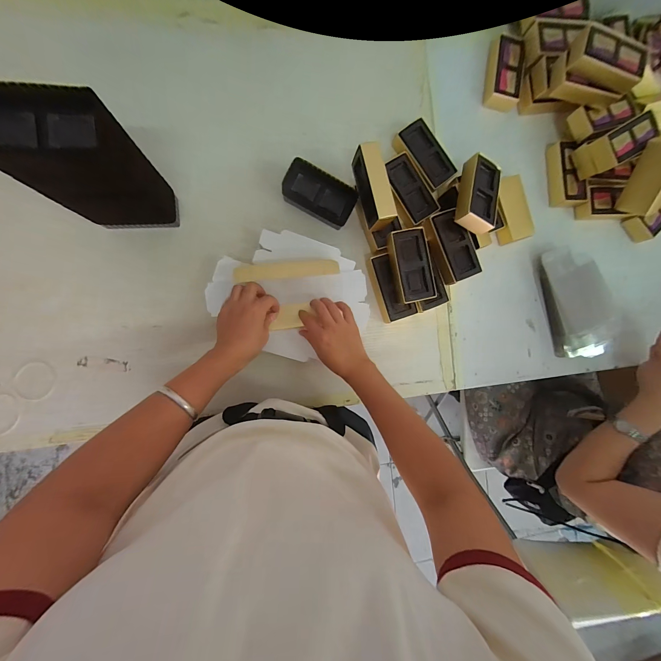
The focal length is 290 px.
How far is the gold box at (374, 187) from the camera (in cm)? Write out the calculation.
Endpoints: (360, 144), (383, 226)
Physical size ~ 13.4 cm
Size in pixels = sqrt((383 - 360)**2 + (226 - 144)**2) = 85 px
Depth = focal length * physical size / size in pixels = 290 * 13.4 / 85 = 45.7 cm
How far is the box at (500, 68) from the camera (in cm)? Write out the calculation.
Endpoints: (509, 34), (499, 111)
Physical size ~ 14.6 cm
Size in pixels = sqrt((509 - 499)**2 + (111 - 34)**2) = 78 px
Depth = focal length * physical size / size in pixels = 290 * 14.6 / 78 = 54.3 cm
